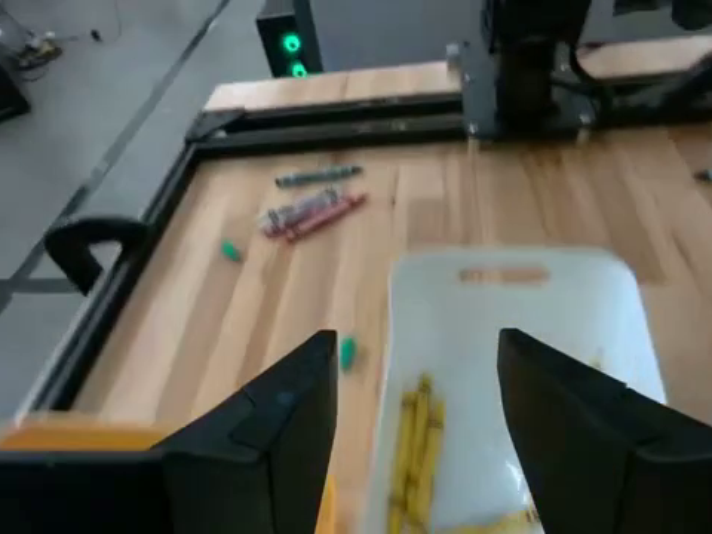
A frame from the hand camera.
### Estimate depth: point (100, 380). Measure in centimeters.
I'd say 38.2 cm.

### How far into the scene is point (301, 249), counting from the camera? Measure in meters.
The depth is 0.441 m.

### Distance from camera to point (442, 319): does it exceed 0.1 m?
yes

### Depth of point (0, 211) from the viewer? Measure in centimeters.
Around 218.5 cm.

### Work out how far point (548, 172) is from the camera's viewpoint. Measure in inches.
Somewhere near 17.8 in.

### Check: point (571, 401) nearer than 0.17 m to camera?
yes

